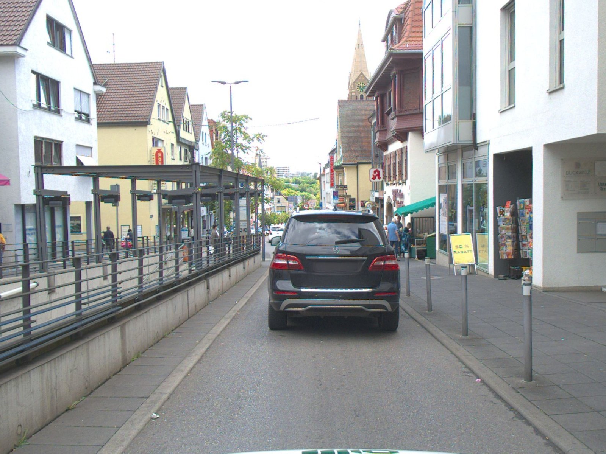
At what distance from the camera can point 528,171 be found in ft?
51.3

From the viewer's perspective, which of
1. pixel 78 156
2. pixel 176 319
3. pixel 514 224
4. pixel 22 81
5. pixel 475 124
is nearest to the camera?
pixel 176 319

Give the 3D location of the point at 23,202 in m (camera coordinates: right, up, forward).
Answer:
(-11.36, 0.97, 25.17)

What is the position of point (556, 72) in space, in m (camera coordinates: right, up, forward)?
(5.05, 2.94, 12.03)

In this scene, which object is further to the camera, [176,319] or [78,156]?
[78,156]

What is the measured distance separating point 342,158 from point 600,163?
52350 mm

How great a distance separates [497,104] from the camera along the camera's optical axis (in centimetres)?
1530

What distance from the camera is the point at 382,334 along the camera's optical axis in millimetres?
8634

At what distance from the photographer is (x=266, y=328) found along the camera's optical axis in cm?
902

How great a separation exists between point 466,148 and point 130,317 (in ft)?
44.7

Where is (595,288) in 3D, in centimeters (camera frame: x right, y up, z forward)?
(607, -123, 1256)

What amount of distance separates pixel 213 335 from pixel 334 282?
5.98ft

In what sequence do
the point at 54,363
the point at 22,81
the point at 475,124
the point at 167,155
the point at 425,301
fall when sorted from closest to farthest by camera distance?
the point at 54,363 → the point at 425,301 → the point at 475,124 → the point at 22,81 → the point at 167,155

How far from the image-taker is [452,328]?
29.2 ft

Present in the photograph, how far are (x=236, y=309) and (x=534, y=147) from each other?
717 centimetres

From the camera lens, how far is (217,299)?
12.6m

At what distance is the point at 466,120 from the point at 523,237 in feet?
12.3

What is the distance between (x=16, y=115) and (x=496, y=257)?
772 inches

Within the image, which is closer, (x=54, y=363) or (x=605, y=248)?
(x=54, y=363)

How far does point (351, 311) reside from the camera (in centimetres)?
811

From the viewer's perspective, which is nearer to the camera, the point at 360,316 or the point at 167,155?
the point at 360,316

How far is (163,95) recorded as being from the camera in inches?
1974

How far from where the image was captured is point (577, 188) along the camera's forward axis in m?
12.5
